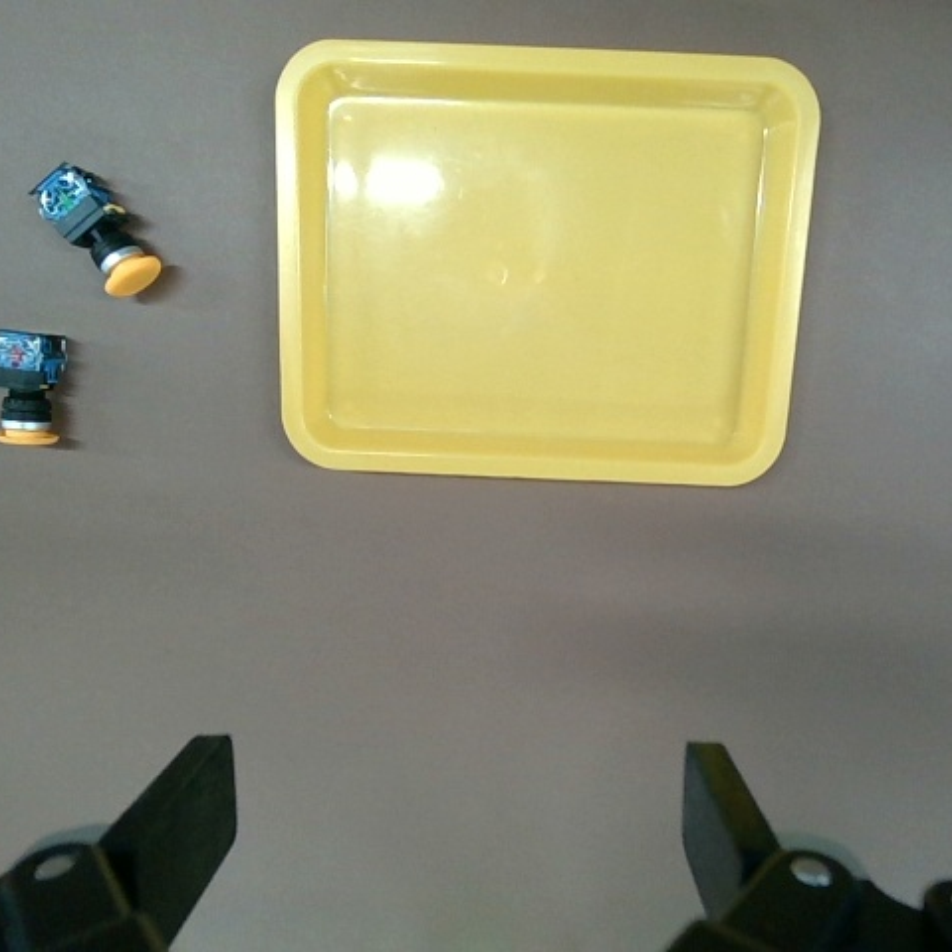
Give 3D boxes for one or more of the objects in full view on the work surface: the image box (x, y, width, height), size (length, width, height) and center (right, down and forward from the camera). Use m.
- yellow tray: [276, 42, 543, 444], [0.332, 0.266, 0.028], [0.042, -0.132, 0.501] m

